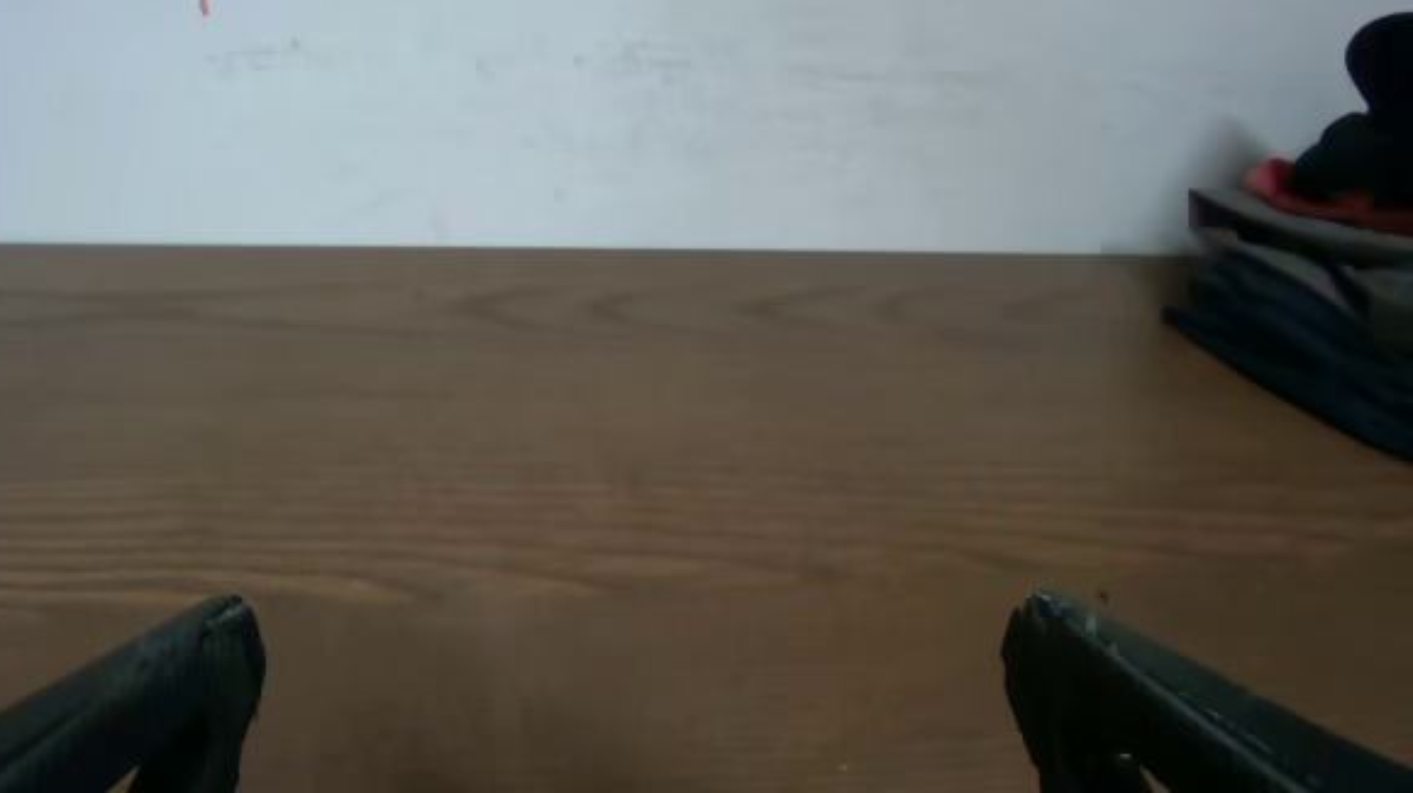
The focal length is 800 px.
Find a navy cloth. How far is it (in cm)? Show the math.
Location: (1253, 318)
Edge pixels: (1282, 395), (1335, 307)
Size in pixels = sqrt((1335 - 1282)^2 + (395 - 307)^2) = 103 px
Actual size: about 6.3 cm
Depth = focal length * actual size / size in pixels = 800 * 6.3 / 103 = 48.9 cm
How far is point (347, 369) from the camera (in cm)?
45.3
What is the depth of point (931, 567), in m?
0.348
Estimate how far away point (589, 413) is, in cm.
43.3
